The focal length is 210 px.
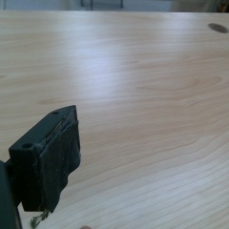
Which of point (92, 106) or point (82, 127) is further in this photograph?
point (92, 106)

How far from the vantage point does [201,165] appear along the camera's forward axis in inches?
7.54

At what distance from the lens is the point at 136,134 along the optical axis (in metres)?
0.212

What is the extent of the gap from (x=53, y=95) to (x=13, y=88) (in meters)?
0.045

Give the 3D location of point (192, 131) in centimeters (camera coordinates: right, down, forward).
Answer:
(8.6, 2.0, 22.1)

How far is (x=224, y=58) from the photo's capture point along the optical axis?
1.149 feet

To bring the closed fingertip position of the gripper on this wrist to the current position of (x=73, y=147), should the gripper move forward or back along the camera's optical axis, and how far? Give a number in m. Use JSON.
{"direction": "back", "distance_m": 0.018}

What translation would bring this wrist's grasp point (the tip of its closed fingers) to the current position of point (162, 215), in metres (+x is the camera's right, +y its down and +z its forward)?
(0.013, 0.072, 0.047)

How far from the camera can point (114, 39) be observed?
35.4cm

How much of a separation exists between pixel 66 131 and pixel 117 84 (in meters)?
0.191

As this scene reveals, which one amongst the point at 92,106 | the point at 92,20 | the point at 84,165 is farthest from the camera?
the point at 92,20

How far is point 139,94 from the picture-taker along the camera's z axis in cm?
25.7

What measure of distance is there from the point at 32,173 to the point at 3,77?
8.74 inches

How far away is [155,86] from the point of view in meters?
0.272

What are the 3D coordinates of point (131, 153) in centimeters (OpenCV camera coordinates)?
(1.7, 3.7, 19.5)

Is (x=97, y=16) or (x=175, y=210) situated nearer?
(x=175, y=210)

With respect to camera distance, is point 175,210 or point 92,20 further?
point 92,20

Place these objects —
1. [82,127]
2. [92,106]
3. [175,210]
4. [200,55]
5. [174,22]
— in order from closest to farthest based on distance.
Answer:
[175,210]
[82,127]
[92,106]
[200,55]
[174,22]

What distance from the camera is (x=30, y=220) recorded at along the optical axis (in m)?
0.142

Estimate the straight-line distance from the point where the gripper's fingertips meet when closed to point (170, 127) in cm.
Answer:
11.9

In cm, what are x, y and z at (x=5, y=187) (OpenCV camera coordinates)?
(-2.9, 2.0, 5.9)

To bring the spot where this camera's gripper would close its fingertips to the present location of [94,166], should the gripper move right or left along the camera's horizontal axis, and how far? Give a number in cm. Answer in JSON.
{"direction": "left", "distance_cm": 4.1}

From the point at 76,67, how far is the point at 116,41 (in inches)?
4.05

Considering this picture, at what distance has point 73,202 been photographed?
6.30 inches

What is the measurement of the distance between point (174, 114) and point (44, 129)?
185mm

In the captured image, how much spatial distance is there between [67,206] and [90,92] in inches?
5.29

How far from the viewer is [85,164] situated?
7.23 inches
